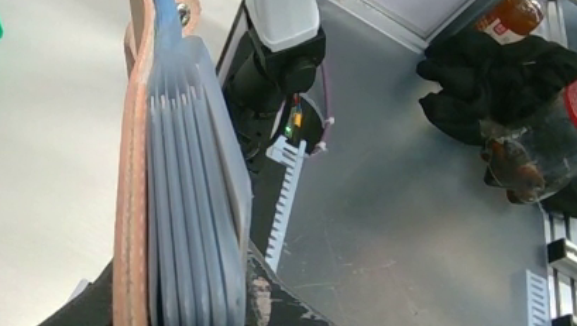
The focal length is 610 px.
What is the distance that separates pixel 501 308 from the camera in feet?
2.532

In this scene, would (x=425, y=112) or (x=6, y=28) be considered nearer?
(x=6, y=28)

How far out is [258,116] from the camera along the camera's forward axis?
0.681 metres

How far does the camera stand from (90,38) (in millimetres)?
641

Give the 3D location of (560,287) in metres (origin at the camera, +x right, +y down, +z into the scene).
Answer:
(0.349, 0.162, 0.851)

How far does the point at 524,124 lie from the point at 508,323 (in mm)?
267

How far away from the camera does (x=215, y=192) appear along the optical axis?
10.0cm

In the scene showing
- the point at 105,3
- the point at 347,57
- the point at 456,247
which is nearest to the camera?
the point at 105,3

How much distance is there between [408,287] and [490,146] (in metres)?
0.281

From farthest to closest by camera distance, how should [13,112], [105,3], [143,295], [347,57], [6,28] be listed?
[347,57] > [105,3] > [6,28] > [13,112] > [143,295]

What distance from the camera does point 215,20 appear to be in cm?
75.8

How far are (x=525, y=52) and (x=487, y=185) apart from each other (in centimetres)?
21.1

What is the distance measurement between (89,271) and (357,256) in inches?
11.94

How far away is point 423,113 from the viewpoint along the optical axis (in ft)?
2.903

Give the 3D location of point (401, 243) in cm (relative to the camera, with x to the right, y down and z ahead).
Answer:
(12.7, 9.4, 73.7)

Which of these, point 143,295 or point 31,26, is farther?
point 31,26

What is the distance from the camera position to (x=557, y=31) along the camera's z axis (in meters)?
1.213

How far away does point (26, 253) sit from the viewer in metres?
0.493

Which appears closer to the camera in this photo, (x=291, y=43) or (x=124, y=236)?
(x=124, y=236)

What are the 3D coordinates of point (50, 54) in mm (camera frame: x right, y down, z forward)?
(-247, -113, 603)

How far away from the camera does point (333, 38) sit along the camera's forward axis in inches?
33.97

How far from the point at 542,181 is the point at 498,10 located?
257 mm
